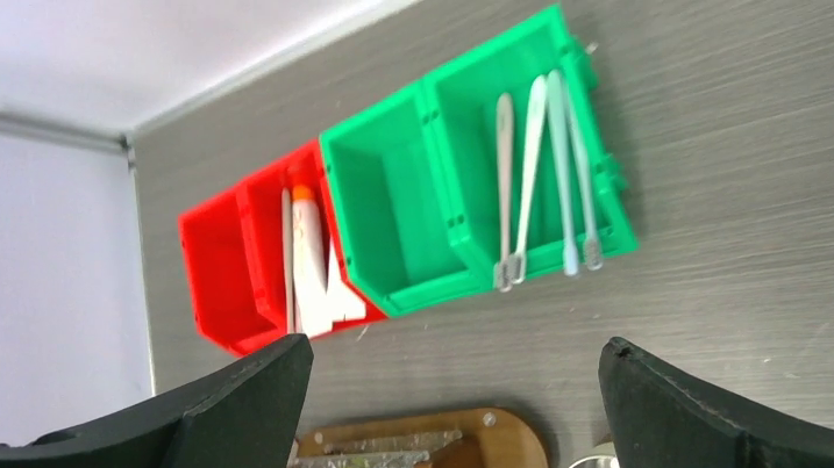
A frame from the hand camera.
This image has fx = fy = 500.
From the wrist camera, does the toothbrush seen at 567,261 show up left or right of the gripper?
I'd say right.
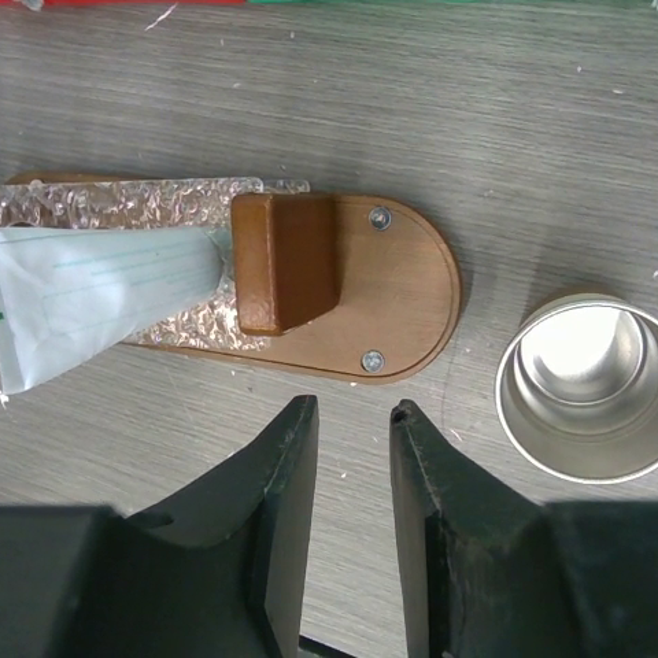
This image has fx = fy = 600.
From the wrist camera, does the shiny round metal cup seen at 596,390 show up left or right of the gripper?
I'd say right.
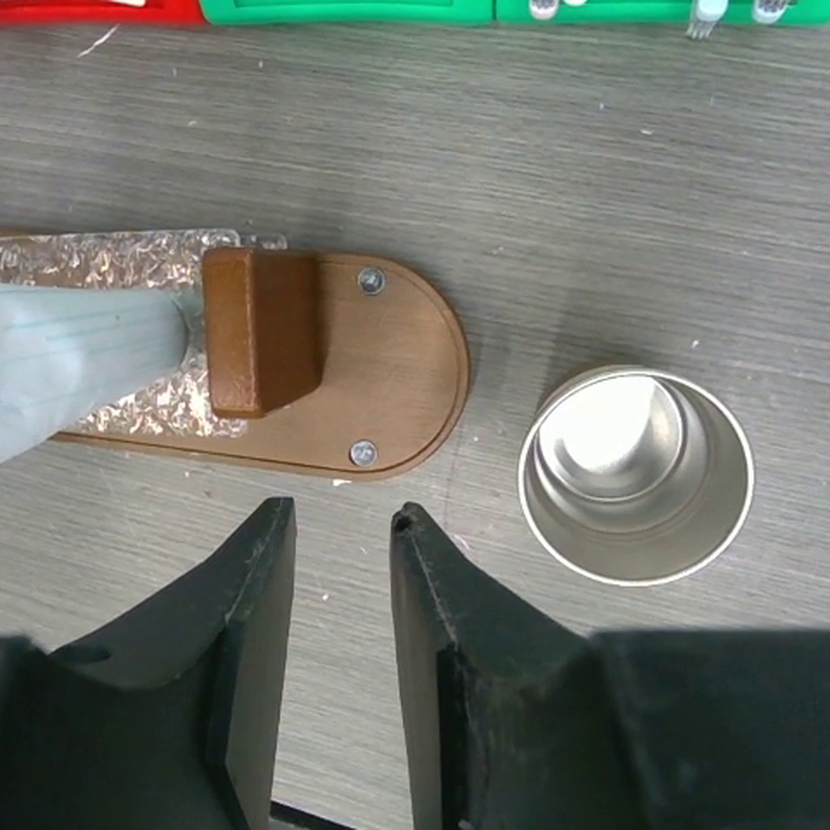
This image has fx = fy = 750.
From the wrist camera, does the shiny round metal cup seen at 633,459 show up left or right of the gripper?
I'd say right.
